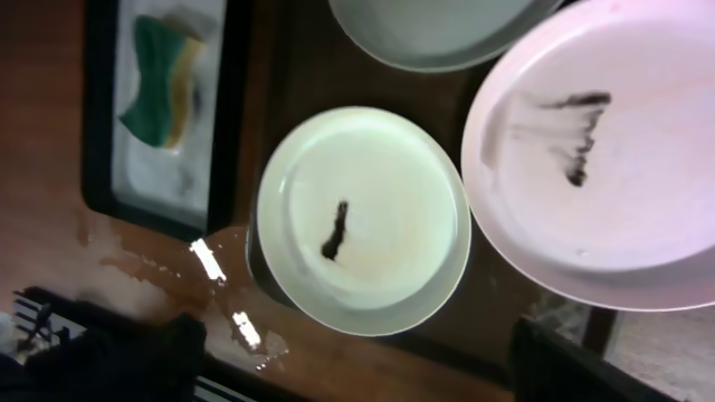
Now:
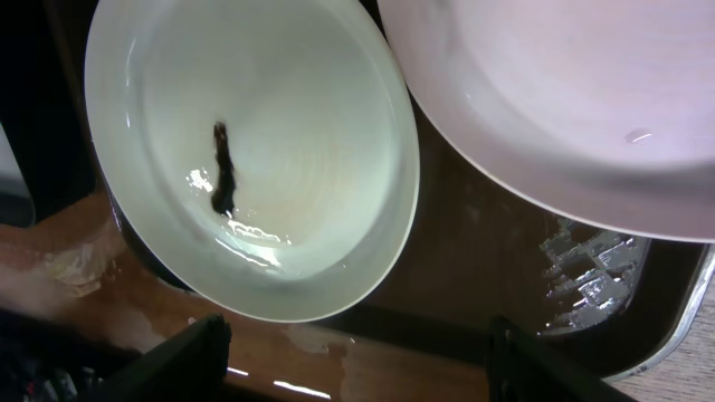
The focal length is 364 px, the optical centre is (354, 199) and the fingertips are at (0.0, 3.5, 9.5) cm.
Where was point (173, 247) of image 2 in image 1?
[287, 273]
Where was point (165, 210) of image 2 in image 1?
[284, 248]
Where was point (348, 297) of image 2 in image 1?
[404, 324]
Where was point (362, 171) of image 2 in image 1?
[429, 247]
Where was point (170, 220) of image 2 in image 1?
[285, 255]
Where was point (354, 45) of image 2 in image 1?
[440, 176]
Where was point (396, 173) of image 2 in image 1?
[451, 251]
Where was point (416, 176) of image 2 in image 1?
[466, 254]
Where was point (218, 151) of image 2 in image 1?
[337, 217]
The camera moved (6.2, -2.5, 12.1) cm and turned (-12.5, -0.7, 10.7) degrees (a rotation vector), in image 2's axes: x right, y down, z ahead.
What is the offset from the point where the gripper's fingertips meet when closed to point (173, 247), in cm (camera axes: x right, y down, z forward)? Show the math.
Same point in image 1: (287, 273)
Lens distortion: small
Without the rotation = (287, 273) rotated by (12.5, 0.7, -10.7) degrees = (300, 203)
Parallax in x = 300 − 173 = 127 px
Pixels from centre = 300 − 354 = -54 px
Depth = (focal length × move right − pixels from centre × move ahead) / parallax = (364 × 6.2 − (-54) × 12.1) / 127 = (2256.8 − (-653.4)) / 127 = 2910.2 / 127 = 22.9 cm
Right of the camera = (x − centre x) × depth / focal length = (173 − 354) × 22.9 / 364 = -11.4 cm
Down from the camera = (y − centre y) × depth / focal length = (247 − 199) × 22.9 / 364 = 3.0 cm
From the fingertips = (right, down, depth) − fingertips = (-11.4, 3.0, 22.9) − (0.0, 3.5, 9.5) = (-11.4, -0.5, 13.4) cm
Between the fingers? no
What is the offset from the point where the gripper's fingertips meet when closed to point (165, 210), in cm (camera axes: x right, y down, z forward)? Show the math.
Same point in image 1: (284, 248)
Lens distortion: small
Without the rotation = (284, 248) rotated by (12.5, 0.7, -10.7) degrees = (292, 180)
Parallax in x = 292 − 165 = 127 px
Pixels from centre = 292 − 354 = -62 px
Depth = (focal length × move right − pixels from centre × move ahead) / parallax = (364 × 6.2 − (-62) × 12.1) / 127 = (2256.8 − (-750.2)) / 127 = 3007 / 127 = 23.7 cm
Right of the camera = (x − centre x) × depth / focal length = (165 − 354) × 23.7 / 364 = -12.3 cm
Down from the camera = (y − centre y) × depth / focal length = (210 − 199) × 23.7 / 364 = 0.7 cm
From the fingertips = (right, down, depth) − fingertips = (-12.3, 0.7, 23.7) − (0.0, 3.5, 9.5) = (-12.3, -2.8, 14.2) cm
Between the fingers? no
